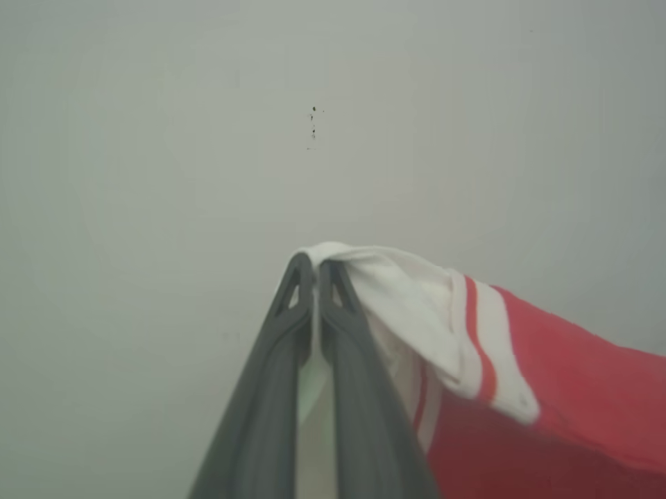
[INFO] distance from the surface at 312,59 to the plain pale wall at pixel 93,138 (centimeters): 25.5
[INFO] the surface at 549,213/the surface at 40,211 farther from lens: surface at 549,213
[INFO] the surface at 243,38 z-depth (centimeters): 33.7
